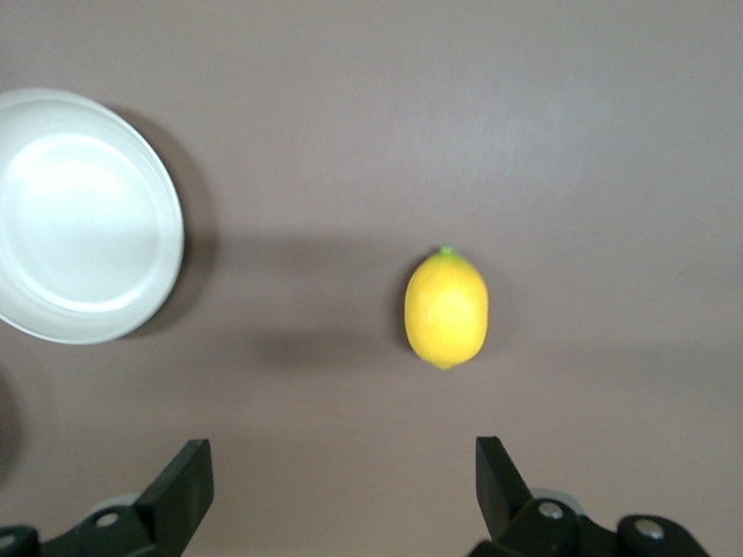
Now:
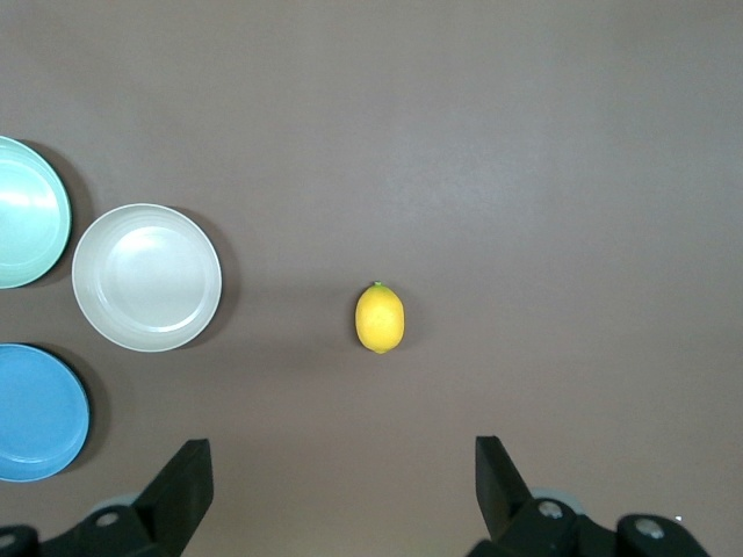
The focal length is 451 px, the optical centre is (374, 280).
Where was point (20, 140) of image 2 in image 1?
out of view
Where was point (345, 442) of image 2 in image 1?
[375, 495]
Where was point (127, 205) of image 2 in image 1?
[26, 93]
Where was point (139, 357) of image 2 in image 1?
[61, 348]
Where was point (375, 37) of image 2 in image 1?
out of view
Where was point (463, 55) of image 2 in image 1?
out of view
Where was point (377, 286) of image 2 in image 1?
[446, 254]
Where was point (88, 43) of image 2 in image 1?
out of view
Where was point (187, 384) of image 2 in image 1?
[134, 393]
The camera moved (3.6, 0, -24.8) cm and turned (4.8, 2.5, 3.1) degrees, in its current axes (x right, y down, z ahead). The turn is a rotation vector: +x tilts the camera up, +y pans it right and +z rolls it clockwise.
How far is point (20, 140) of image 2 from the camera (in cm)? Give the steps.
Same point in image 1: out of view, so can't triangulate
Depth: about 59.6 cm
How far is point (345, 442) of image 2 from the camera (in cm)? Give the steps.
Same point in image 1: (375, 495)
Lens distortion: small
Corrected for the turn = (375, 495) rotated by (-4.8, -2.5, -3.1) degrees = (368, 544)
Disparity in y = 544 - 442 = 102 px
Pixels from centre = 544 - 280 = 264 px
Depth = (focal length * move down - pixels from centre * move ahead) / disparity = (451 * 0 - 264 * (-24.8)) / 102 = (0 - (-6547.2)) / 102 = 6547.2 / 102 = 64.2 cm
